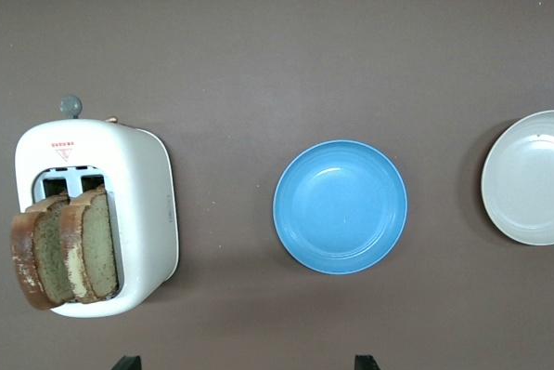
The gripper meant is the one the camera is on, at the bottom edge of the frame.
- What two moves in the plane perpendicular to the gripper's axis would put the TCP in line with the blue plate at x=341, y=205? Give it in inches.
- 4.5 in right; 2.4 in up
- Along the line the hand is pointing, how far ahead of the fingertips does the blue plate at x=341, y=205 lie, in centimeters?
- Around 39.0 cm
